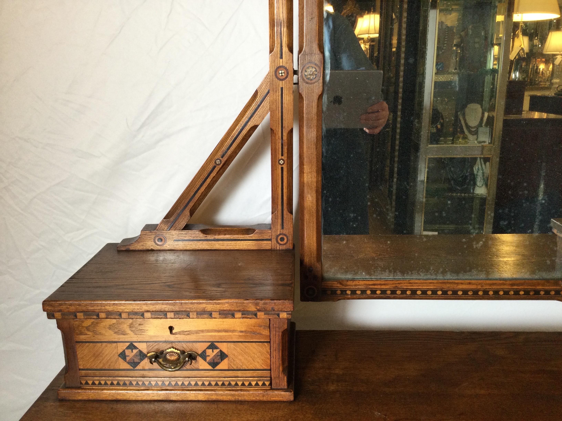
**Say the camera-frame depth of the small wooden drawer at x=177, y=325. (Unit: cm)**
88.0 centimeters

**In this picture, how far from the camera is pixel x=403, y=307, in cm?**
108.4 centimeters

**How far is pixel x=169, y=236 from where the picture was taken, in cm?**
100.2 centimeters

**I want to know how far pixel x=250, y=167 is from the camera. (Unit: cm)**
104.8 centimeters

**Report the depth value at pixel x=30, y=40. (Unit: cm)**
101.0 centimeters

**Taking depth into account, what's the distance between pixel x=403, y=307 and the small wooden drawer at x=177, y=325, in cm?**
35.6 centimeters

